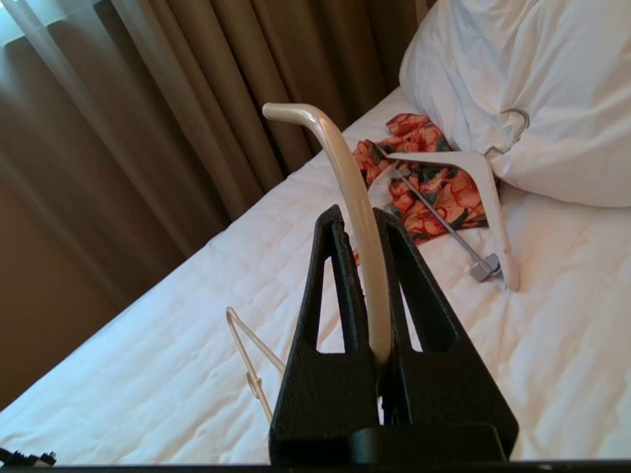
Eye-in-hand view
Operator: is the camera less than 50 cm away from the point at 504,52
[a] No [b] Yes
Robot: [a] No
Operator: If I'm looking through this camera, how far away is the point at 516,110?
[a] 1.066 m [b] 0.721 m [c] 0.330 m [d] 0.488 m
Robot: [b] 0.721 m
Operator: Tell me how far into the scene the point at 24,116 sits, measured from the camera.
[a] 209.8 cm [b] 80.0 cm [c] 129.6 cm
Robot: [c] 129.6 cm
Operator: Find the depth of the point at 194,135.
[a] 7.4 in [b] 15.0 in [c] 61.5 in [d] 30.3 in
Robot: [c] 61.5 in
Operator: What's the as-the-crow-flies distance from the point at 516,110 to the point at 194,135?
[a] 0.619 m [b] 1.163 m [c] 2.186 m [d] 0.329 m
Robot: [b] 1.163 m
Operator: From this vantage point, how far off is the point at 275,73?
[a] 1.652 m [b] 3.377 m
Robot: [a] 1.652 m
